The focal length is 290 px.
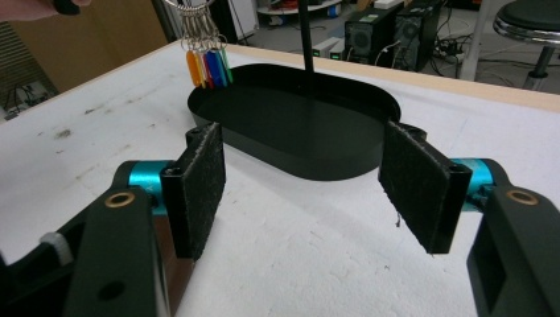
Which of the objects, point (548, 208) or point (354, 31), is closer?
point (548, 208)

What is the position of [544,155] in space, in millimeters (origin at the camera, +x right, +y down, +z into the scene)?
(244, -3, 262)

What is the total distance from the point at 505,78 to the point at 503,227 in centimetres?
182.9

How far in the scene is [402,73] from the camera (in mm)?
446

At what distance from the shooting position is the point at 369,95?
355 mm

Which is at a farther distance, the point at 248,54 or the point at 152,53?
the point at 152,53

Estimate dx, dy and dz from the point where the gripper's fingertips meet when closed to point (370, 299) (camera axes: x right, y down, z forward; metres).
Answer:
(0.053, 0.090, 0.082)

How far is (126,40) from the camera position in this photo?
174.6cm

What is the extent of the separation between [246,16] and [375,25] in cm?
153.3

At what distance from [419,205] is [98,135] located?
0.470m

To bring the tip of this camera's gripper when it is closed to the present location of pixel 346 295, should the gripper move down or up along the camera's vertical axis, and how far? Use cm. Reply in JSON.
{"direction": "down", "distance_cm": 8.9}

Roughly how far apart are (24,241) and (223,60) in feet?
0.959

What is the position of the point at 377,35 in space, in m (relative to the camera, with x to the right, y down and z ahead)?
(0.508, -0.642, 1.490)

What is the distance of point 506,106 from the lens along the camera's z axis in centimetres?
32.3

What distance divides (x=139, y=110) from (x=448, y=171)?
1.609 feet

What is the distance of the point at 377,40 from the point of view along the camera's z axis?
59.55 inches

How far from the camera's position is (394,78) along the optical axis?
0.433m

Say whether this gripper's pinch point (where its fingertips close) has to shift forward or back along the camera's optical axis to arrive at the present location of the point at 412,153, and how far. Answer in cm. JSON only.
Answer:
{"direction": "back", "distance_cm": 2.3}

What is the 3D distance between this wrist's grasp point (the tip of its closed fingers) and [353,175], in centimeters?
17.6

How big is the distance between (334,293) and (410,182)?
141mm

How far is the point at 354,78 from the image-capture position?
0.450m

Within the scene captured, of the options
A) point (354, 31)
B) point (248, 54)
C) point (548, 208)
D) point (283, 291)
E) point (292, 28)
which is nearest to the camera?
point (548, 208)

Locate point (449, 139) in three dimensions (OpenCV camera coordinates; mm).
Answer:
(177, -20, 298)

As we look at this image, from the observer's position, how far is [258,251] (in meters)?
0.237

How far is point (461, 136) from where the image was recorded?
0.298 meters

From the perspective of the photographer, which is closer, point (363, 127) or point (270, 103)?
point (363, 127)

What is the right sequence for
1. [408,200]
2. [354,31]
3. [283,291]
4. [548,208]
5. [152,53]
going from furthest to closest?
[354,31] > [152,53] > [283,291] > [408,200] > [548,208]
